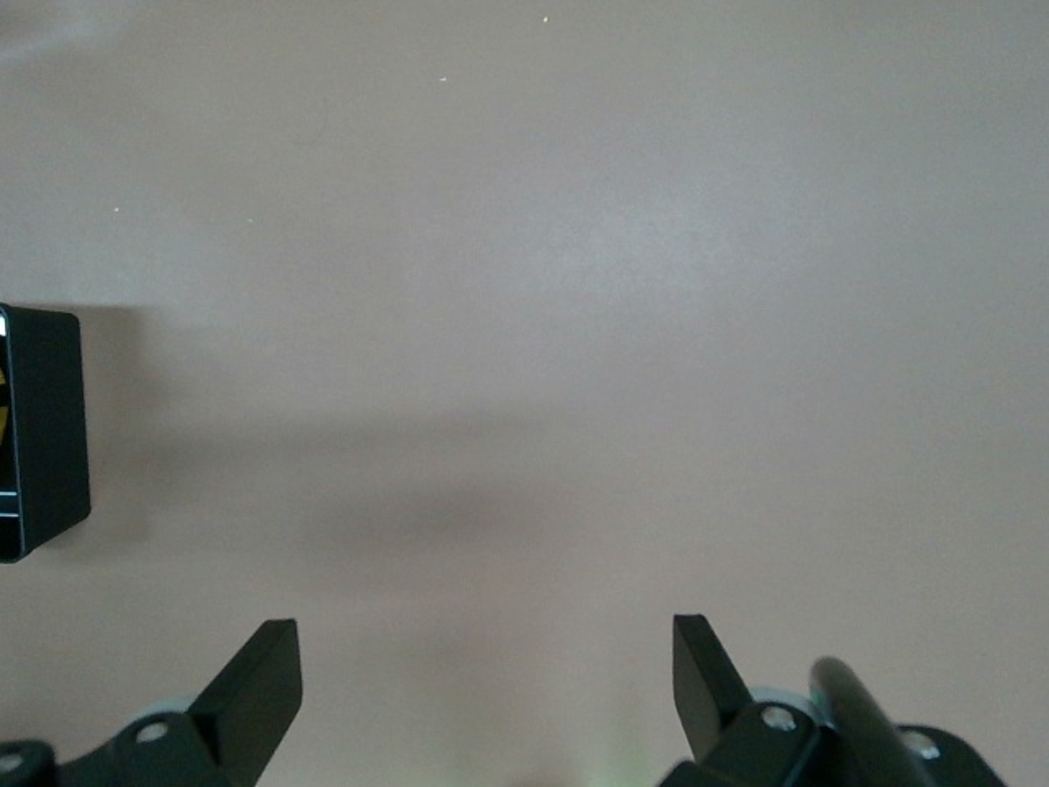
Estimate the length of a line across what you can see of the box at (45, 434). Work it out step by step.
Actual span: about 22.0 cm
Edges: (45, 310), (45, 541)
Apparent span = 541 - 310 = 231 px
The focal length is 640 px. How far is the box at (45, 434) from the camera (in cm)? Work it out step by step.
Distance from the camera = focal length * actual span / apparent span = 640 * 22.0 / 231 = 61.0 cm
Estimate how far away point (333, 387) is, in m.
0.652
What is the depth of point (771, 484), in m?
0.652
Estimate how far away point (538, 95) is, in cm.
61.2
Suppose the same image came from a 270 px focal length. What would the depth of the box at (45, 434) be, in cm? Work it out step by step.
Distance from the camera = focal length * actual span / apparent span = 270 * 22.0 / 231 = 25.7 cm
